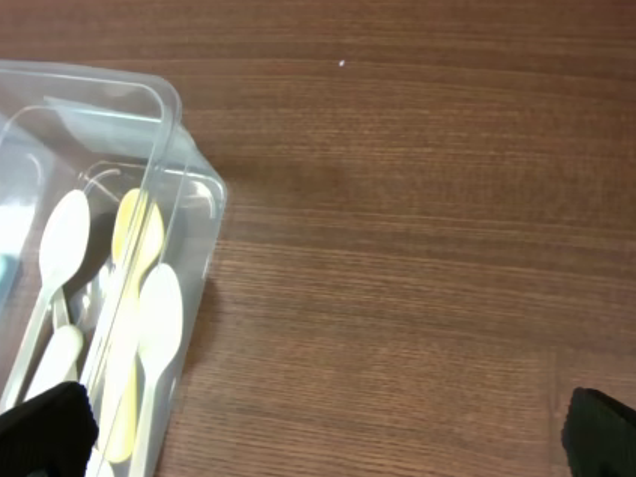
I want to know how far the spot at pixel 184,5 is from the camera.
14.5 inches

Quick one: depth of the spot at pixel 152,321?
11.1 inches

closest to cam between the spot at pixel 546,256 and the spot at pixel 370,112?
The spot at pixel 546,256

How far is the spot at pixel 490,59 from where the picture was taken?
12.2 inches

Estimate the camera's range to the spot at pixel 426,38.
12.7 inches

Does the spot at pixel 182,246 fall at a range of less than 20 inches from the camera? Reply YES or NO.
YES

